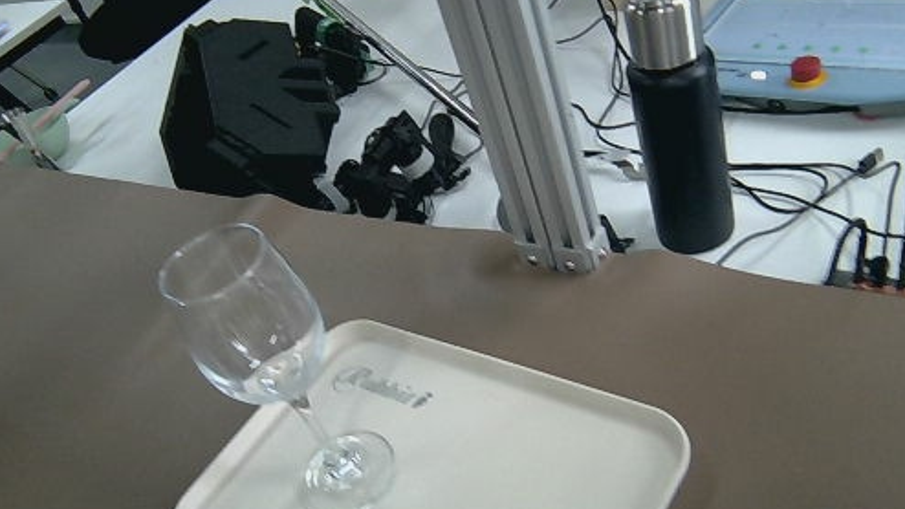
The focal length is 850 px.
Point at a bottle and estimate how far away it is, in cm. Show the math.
Pixel: (671, 68)
Edge pixels: (636, 120), (721, 106)
Apparent span = √((721 - 636)² + (120 - 106)²) = 86 px
True span ≈ 6.9 cm
Depth = focal length · true span / apparent span = 850 · 6.9 / 86 = 68.2 cm
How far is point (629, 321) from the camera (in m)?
0.597
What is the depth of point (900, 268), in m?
0.673
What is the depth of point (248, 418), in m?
0.651
